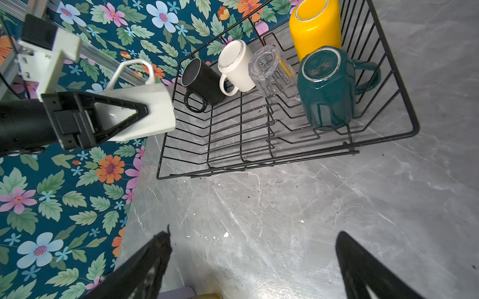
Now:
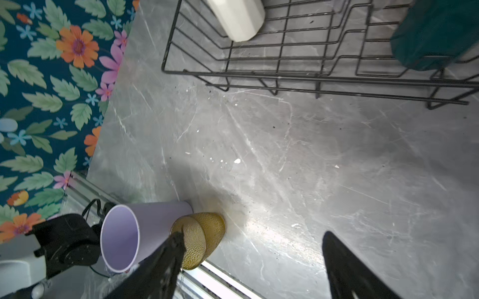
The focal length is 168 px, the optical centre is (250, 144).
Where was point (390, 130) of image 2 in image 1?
[333, 179]
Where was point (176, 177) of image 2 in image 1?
[181, 262]
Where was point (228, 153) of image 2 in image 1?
[218, 229]
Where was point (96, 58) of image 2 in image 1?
[122, 172]
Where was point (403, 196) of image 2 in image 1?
[362, 237]
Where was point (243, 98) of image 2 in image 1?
[223, 178]
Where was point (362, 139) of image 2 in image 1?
[314, 191]
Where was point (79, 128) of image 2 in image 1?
[108, 233]
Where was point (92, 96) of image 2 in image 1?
[119, 202]
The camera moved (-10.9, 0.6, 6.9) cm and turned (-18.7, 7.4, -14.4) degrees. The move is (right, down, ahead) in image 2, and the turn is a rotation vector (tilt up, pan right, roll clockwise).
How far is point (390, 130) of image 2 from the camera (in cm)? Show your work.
Same point in image 1: (333, 179)
Lens distortion: small
With the camera's turn undone = (333, 179) rotated by (18.7, -7.4, 14.4) degrees = (302, 139)
Disparity in x = 302 − 390 = -88 px
Pixels from centre = 302 − 250 = 52 px
Depth = (focal length × move right − pixels from centre × move ahead) ÷ disparity = (168 × (-10.9) − 52 × 6.9) ÷ (-88) = (-1831.2 − 358.8) ÷ (-88) = -2190 ÷ (-88) = 24.9 cm
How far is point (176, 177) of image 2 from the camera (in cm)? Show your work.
Same point in image 1: (181, 262)
Lens distortion: small, but non-square pixels can throw off triangulation
Depth ≈ 38.4 cm
